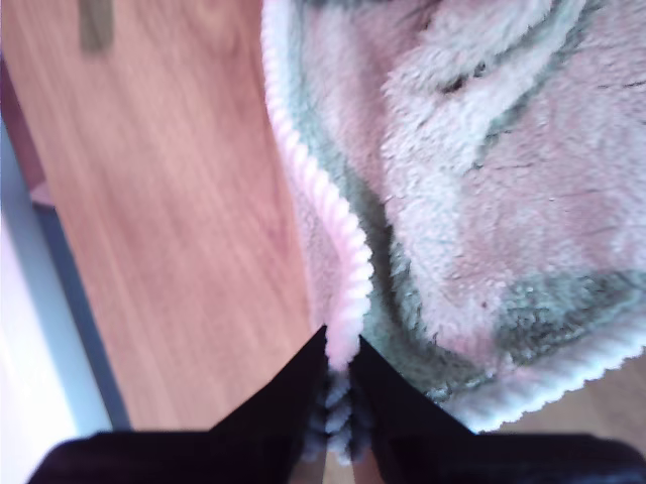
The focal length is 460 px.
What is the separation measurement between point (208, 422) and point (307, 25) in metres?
0.162

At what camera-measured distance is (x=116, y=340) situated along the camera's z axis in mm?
202

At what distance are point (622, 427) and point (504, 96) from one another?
0.375 feet

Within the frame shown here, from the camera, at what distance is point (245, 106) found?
0.624ft

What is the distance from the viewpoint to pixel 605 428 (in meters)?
0.149

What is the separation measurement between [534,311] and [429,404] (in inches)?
3.08

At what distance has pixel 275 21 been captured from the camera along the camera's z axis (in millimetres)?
163

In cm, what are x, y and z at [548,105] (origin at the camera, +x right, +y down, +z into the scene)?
(7.2, -4.6, 15.0)

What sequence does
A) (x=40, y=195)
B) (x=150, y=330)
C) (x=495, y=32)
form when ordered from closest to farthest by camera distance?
(x=495, y=32) → (x=150, y=330) → (x=40, y=195)

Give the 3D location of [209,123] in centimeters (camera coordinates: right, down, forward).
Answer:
(-5.1, -5.1, 19.4)

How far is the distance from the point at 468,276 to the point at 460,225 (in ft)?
0.059

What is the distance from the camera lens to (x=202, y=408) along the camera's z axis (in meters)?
0.189

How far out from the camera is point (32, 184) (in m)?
0.224

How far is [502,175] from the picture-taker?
0.156 m

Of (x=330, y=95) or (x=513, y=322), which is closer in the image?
(x=513, y=322)

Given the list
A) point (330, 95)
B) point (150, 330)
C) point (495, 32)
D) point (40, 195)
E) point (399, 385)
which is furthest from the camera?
point (40, 195)

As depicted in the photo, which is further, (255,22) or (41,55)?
(41,55)

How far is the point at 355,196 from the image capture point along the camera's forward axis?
0.544 ft

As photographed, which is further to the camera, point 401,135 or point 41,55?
point 41,55

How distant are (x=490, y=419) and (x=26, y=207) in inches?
9.41

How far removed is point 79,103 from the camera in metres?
0.214

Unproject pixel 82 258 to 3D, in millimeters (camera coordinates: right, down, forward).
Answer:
(-113, 6, 209)
